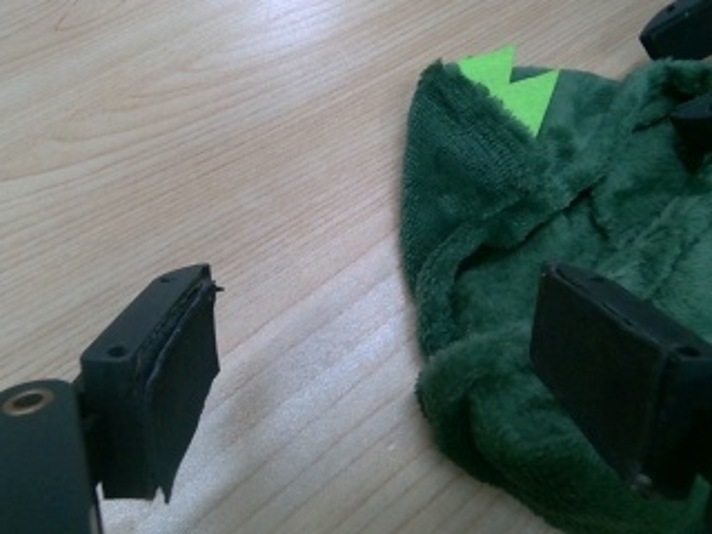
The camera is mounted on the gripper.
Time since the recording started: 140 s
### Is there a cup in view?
No, there isn't one.

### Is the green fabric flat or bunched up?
The green fabric is bunched up in loose folds.

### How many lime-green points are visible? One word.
Two

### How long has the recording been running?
140 seconds

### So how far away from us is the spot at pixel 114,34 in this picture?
About 183 millimeters from the camera.

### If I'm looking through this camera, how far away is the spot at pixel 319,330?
Its depth is about 142 millimeters.

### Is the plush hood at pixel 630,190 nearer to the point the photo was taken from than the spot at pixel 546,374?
No

